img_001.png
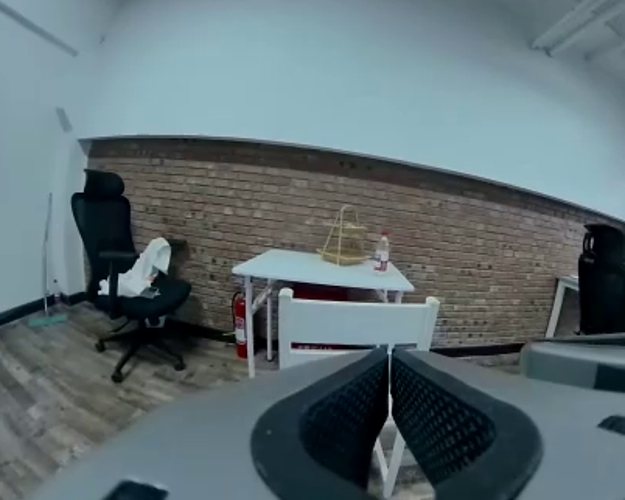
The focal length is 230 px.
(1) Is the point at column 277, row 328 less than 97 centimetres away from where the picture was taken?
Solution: no
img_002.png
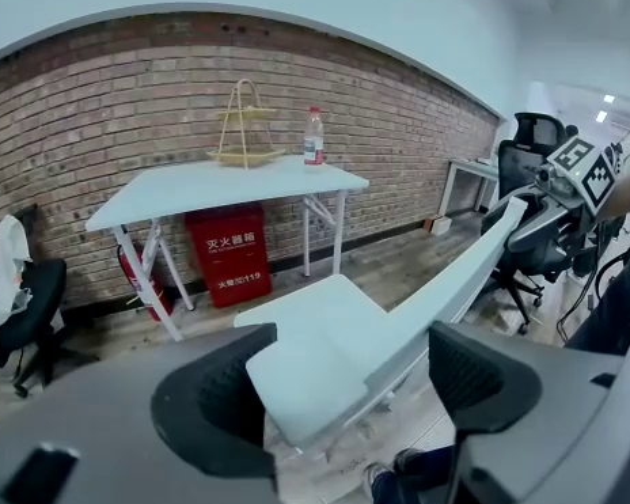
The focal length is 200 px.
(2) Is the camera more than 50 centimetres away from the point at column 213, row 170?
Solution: yes
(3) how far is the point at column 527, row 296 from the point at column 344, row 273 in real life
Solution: approximately 140 centimetres
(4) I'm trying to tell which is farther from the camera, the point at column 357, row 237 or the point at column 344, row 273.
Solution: the point at column 357, row 237
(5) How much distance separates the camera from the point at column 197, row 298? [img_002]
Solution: approximately 118 centimetres
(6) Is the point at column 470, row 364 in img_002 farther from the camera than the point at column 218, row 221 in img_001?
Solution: no
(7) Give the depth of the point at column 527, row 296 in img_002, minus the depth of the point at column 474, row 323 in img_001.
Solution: -46 centimetres
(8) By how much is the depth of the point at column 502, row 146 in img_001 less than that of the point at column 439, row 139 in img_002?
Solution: 27 centimetres
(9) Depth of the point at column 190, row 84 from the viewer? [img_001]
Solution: approximately 144 centimetres
